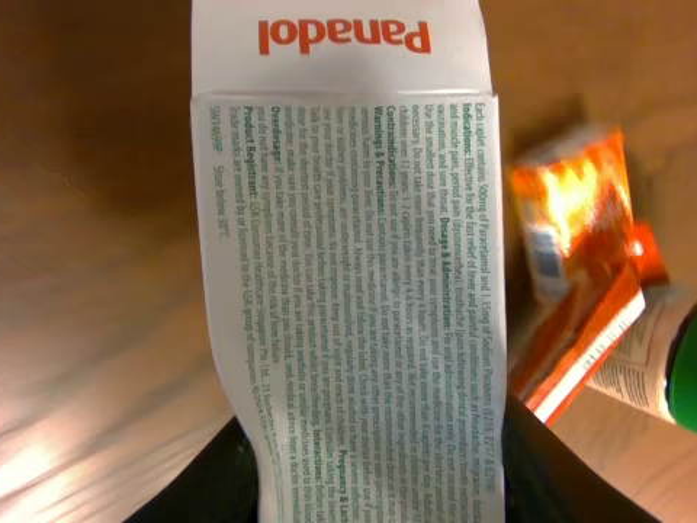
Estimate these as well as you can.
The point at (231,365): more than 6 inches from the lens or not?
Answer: No.
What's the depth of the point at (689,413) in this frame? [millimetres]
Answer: That's 205 millimetres.
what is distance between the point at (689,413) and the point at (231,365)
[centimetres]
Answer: My estimate is 22.2 centimetres.
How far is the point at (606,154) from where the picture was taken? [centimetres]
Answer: It's 21.7 centimetres away.
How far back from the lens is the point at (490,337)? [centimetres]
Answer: Depth: 7.7 centimetres.
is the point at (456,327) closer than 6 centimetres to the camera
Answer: No.
